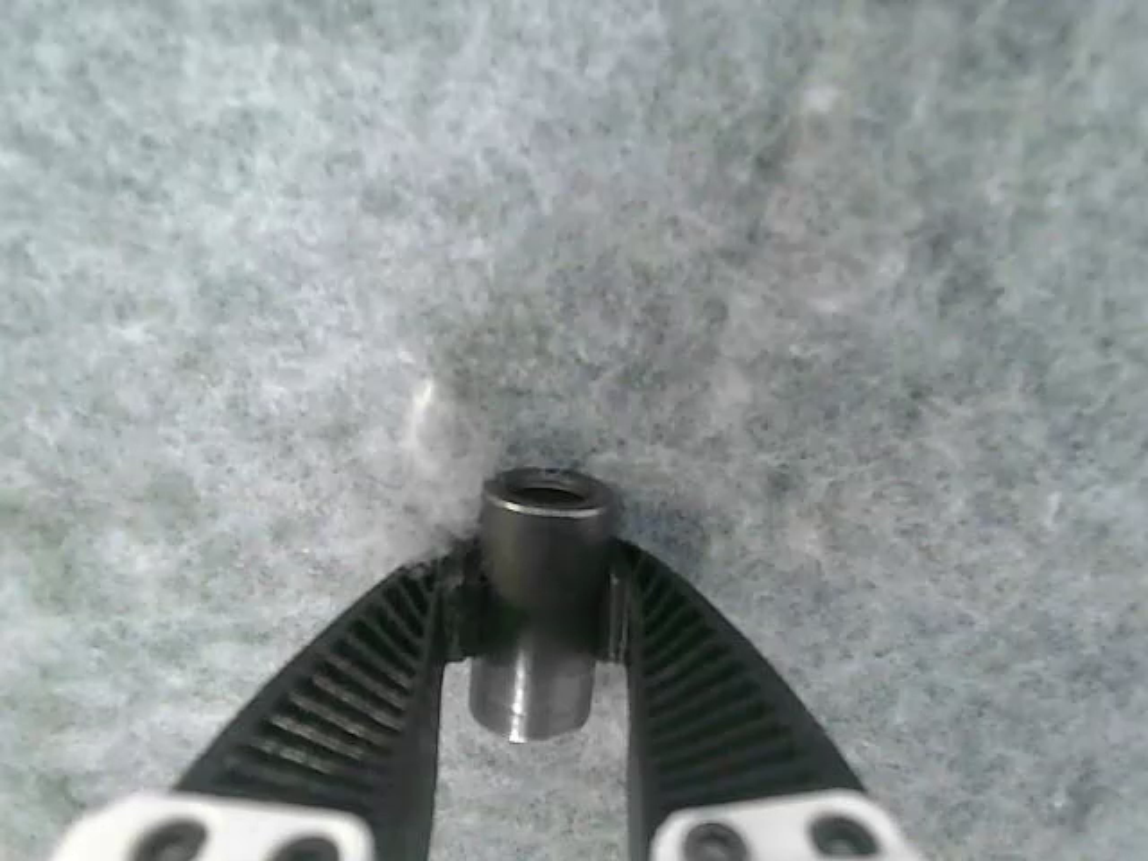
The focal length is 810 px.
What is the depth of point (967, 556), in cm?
11.8
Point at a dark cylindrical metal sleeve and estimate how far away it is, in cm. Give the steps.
Pixel: (547, 519)
Endpoints: (533, 739), (550, 470)
Size in pixels = √((550 − 533)² + (739 − 470)²) = 270 px
True size ≈ 3.7 cm
Depth = focal length × true size / size in pixels = 810 × 3.7 / 270 = 11.1 cm
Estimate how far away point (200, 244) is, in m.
0.108
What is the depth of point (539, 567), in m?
0.106
